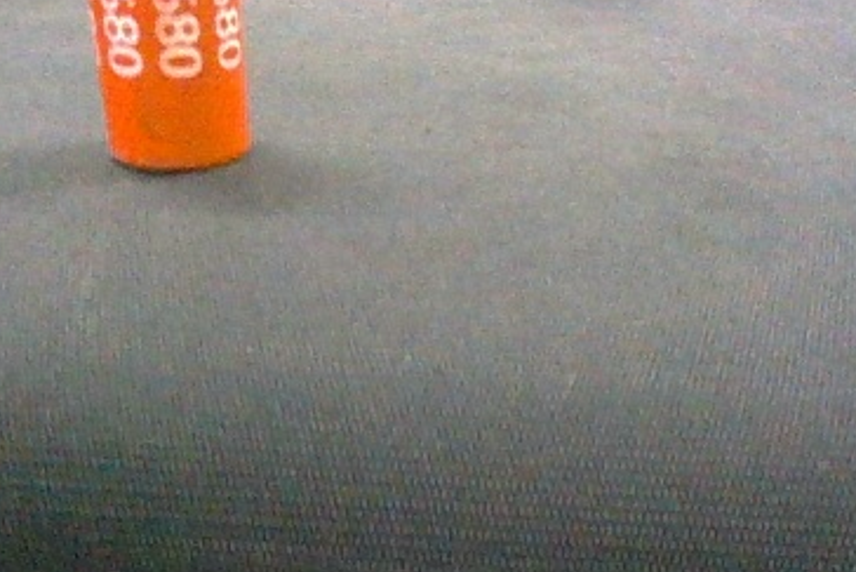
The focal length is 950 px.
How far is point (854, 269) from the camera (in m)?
0.25
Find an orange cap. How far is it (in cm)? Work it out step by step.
Position in the image: (161, 17)
Edge pixels: (92, 26), (242, 13)
Span in pixels = sqrt((242 - 92)^2 + (26 - 13)^2) = 151 px
Actual span: about 4.4 cm
Depth = focal length * actual span / span in pixels = 950 * 4.4 / 151 = 27.7 cm
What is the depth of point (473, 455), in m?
0.19
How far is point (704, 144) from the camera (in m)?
0.35
